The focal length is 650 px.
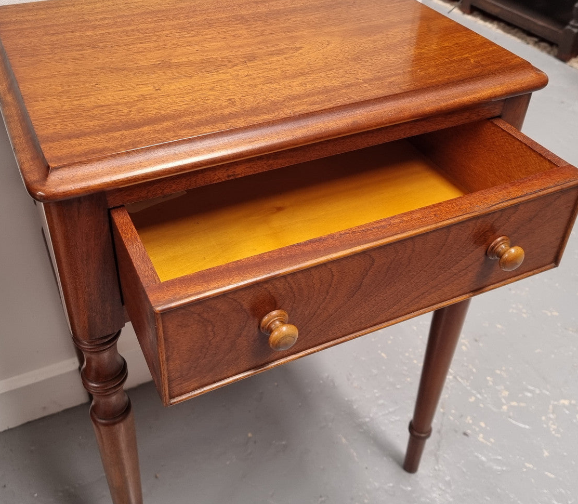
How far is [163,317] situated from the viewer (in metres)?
0.45

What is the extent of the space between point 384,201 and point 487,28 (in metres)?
1.96

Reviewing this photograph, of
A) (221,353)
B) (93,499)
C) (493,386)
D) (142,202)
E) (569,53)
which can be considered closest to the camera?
(221,353)

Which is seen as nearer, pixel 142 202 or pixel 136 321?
pixel 136 321

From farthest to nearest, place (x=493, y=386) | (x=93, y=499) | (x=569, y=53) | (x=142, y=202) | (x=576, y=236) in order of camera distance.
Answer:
1. (x=569, y=53)
2. (x=576, y=236)
3. (x=493, y=386)
4. (x=93, y=499)
5. (x=142, y=202)

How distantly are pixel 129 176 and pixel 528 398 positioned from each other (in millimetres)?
864

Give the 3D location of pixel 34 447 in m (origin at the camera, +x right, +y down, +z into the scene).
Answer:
(-0.40, 0.31, 1.01)

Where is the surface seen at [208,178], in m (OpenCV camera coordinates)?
(-0.07, -0.06, 0.54)

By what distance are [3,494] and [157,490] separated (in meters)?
0.22

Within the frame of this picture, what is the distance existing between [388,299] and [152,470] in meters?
0.58

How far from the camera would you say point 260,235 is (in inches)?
24.5

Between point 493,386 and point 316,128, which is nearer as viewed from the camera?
point 316,128

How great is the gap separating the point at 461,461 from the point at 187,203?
63 centimetres

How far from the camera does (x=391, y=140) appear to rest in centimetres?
62

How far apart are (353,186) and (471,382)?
585mm

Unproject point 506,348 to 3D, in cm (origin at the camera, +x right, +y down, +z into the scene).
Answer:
(40, 18, 120)

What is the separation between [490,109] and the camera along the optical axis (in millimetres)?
650

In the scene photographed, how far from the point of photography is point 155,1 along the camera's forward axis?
75 cm

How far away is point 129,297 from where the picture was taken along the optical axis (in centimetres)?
55

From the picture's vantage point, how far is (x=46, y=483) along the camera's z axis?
3.16ft

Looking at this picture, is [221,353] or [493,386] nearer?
[221,353]

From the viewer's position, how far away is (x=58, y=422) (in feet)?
3.45

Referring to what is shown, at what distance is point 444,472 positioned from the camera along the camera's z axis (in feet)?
3.28
